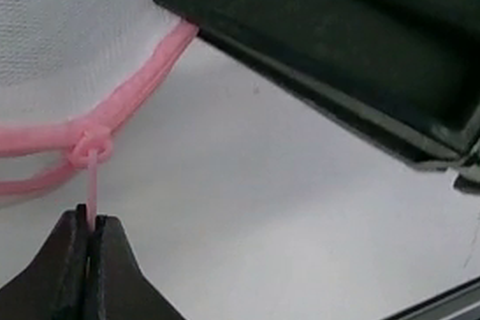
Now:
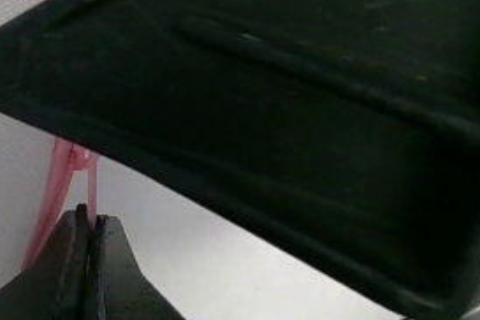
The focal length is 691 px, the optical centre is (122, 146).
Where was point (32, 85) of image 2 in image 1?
moved
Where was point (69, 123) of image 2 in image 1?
moved
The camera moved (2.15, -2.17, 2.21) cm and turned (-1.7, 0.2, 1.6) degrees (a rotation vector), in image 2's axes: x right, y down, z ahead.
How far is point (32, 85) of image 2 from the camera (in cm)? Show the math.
Same point in image 1: it moved, so can't triangulate
Estimated depth ≈ 11.1 cm
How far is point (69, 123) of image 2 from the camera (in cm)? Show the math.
Same point in image 1: it moved, so can't triangulate
Estimated depth ≈ 11.0 cm
